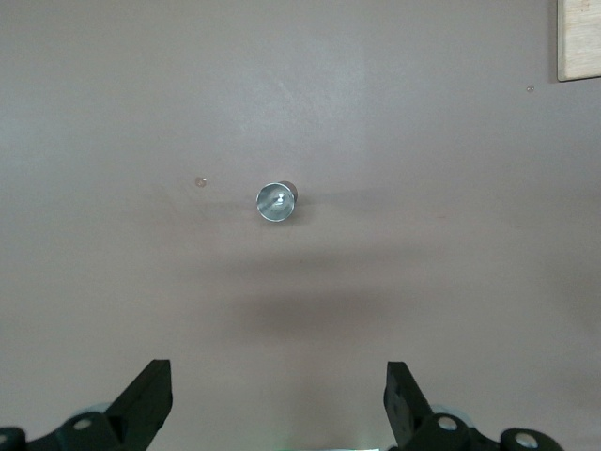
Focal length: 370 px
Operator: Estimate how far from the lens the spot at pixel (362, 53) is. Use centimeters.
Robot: About 52.8 cm.
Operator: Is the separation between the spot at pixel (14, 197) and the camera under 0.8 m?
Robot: Yep.
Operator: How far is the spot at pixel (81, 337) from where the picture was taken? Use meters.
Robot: About 0.619 m.
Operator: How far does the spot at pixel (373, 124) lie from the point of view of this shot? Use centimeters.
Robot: About 54.5 cm.
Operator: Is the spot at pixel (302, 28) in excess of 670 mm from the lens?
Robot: Nope.
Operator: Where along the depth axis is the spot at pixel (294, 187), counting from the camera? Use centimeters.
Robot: About 56.4 cm.
